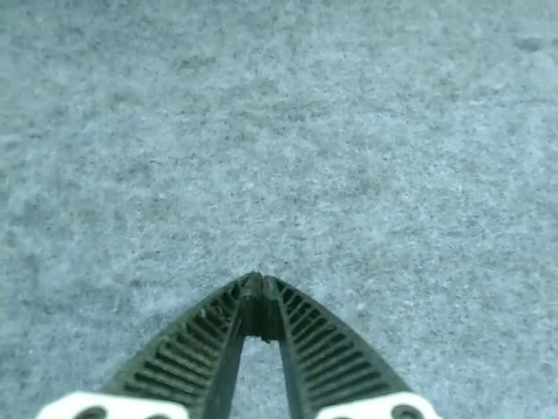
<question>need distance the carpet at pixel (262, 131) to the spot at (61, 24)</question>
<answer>11.8 cm.</answer>
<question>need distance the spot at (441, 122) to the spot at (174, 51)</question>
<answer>13.5 cm.</answer>
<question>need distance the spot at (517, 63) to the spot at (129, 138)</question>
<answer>19.8 cm.</answer>
